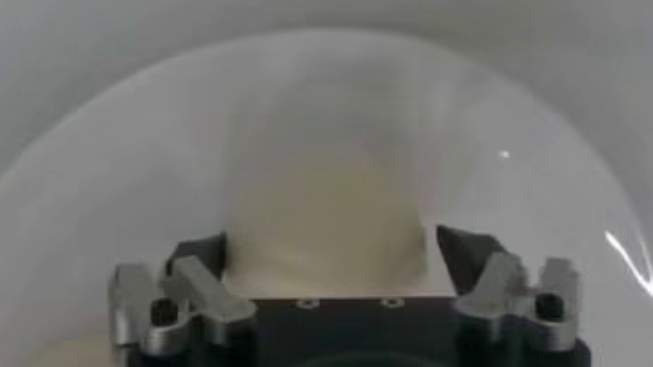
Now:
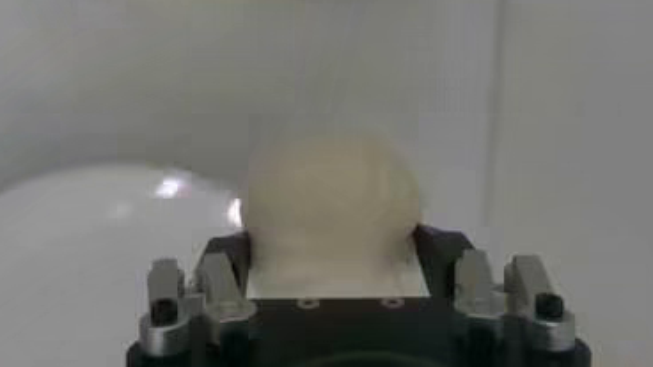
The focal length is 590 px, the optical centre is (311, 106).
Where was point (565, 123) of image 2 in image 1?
out of view
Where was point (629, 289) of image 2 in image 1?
out of view
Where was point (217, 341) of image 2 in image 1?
on the gripper
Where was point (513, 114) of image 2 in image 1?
out of view
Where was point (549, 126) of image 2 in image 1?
out of view
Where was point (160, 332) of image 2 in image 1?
on the gripper
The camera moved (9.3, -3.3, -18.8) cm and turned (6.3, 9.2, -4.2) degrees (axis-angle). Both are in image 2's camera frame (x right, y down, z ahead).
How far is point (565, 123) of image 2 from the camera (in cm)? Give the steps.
In image 1: out of view, so can't triangulate
Depth by eye ≈ 58.1 cm
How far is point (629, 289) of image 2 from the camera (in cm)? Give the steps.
In image 1: out of view, so can't triangulate
Depth by eye ≈ 59.9 cm
